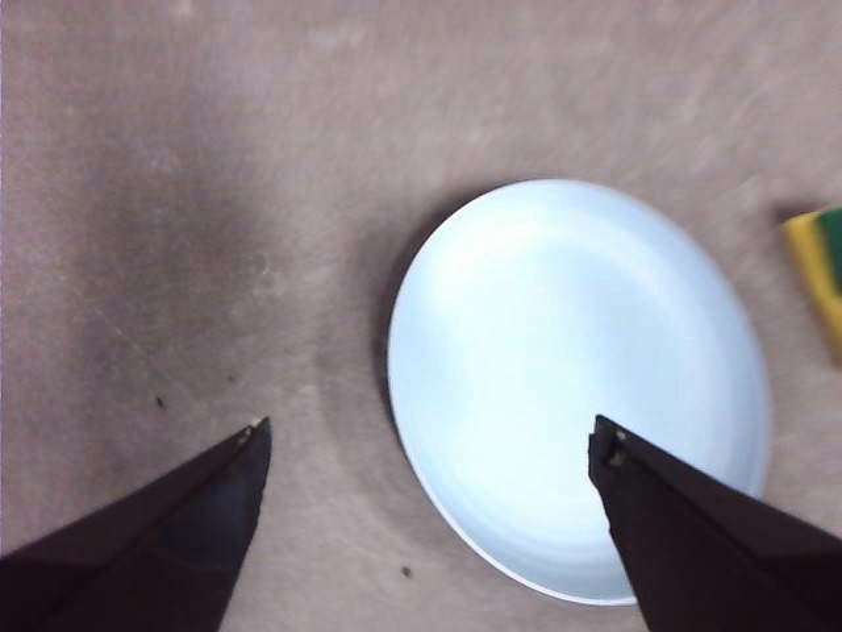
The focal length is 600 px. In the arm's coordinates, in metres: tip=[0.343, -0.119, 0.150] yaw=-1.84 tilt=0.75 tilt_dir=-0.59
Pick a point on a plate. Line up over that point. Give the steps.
Plate: at (579, 382)
Where the gripper would land: (342, 483)
Offset right in the picture: about 0.118 m
Offset up in the picture: about 0.051 m
Picture right, in the arm's axes = (cos(yaw), sin(yaw)) = (cos(-1.84), sin(-1.84)) = (-0.266, -0.964)
Picture up, in the arm's axes = (-sin(yaw), cos(yaw)) = (0.964, -0.266)
Move = offset right * picture right + offset up * picture up = 0.118 * (-0.266, -0.964) + 0.051 * (0.964, -0.266) = (0.018, -0.127) m
Target = tip + move = (0.343, -0.119) + (0.018, -0.127) = (0.361, -0.246) m
Length of the move = sqrt(0.018^2 + (-0.127)^2) = 0.128 m
Lined up to begin with (within 0.02 m)? 0.128 >= 0.02, so no
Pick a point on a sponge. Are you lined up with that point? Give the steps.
Sponge: at (821, 271)
Where the gripper would land: (342, 483)
Offset right in the picture: about 0.286 m
Offset up in the picture: about 0.130 m
Picture right, in the arm's axes = (cos(yaw), sin(yaw)) = (cos(-1.84), sin(-1.84)) = (-0.266, -0.964)
Picture up, in the arm's axes = (-sin(yaw), cos(yaw)) = (0.964, -0.266)
Move = offset right * picture right + offset up * picture up = 0.286 * (-0.266, -0.964) + 0.130 * (0.964, -0.266) = (0.049, -0.310) m
Target = tip + move = (0.343, -0.119) + (0.049, -0.310) = (0.392, -0.429) m
Length of the move = sqrt(0.049^2 + (-0.310)^2) = 0.314 m
Lined up (within 0.02 m)? 0.314 >= 0.02, so no
